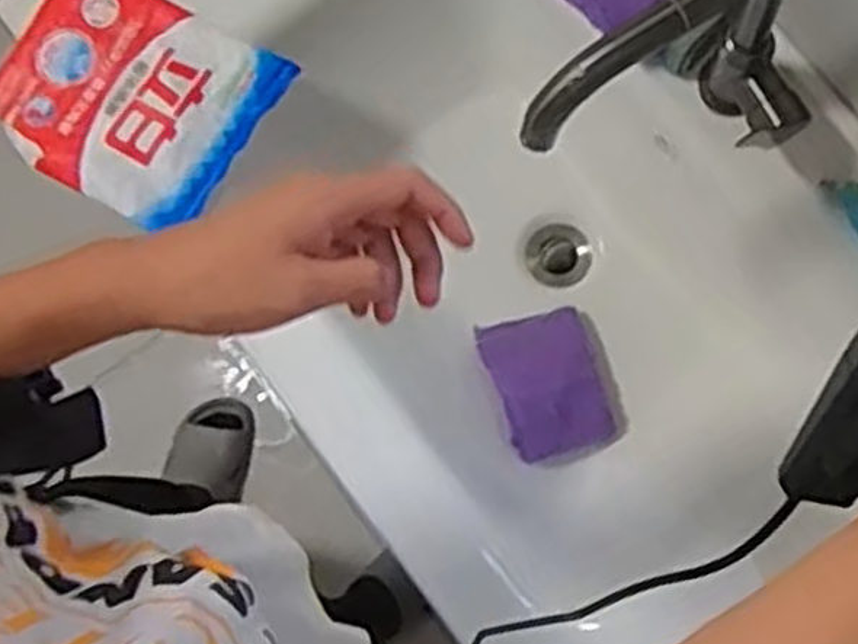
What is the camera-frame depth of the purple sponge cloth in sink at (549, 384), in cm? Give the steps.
Edge pixels: (529, 316), (581, 456)
Physical size parallel to the image plane ≈ 12.4 cm
Size in the image = √((581 - 529)² + (456 - 316)²) = 149 px
Focal length ≈ 1090 px
Depth = focal length · physical size / size in the image = 1090 · 12.4 / 149 = 90.7 cm
